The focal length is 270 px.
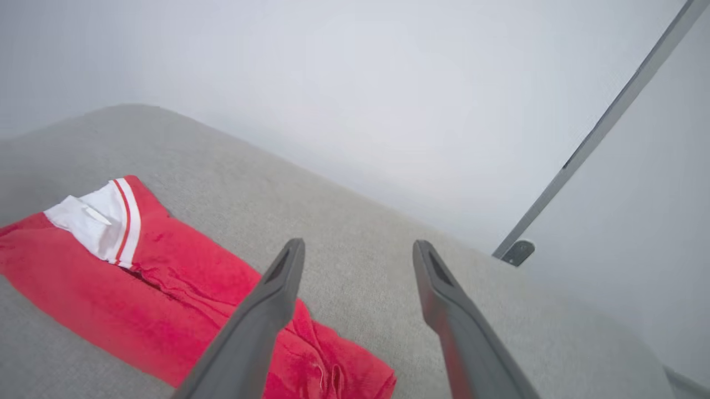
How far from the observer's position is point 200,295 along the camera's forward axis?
0.249 m

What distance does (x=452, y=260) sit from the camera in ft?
1.148

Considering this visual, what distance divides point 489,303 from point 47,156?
0.633m

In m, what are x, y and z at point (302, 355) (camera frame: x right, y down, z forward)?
(-0.042, 0.130, 0.224)

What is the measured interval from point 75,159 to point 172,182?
159 millimetres

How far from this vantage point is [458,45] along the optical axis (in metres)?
0.406

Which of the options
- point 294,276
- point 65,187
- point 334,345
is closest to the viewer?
point 294,276

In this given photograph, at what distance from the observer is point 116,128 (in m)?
0.445

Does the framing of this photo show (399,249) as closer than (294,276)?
No

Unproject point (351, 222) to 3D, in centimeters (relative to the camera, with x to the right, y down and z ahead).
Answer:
(-0.2, 3.3, 36.6)

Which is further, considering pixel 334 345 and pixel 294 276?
pixel 334 345

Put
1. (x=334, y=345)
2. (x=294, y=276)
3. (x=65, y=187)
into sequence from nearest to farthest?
(x=294, y=276)
(x=334, y=345)
(x=65, y=187)

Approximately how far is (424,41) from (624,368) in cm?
48.7

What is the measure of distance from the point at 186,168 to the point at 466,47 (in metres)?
0.447

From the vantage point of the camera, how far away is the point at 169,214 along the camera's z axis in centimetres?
32.8

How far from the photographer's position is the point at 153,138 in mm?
434

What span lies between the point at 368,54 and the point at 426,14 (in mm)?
107

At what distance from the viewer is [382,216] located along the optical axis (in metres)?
0.384

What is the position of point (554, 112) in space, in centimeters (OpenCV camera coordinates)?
(30.6, -13.0, 40.8)

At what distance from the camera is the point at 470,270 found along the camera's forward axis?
1.127ft

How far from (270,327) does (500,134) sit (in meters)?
0.491

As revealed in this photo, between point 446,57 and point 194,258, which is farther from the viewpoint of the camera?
point 446,57

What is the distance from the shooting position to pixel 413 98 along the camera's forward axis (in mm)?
475
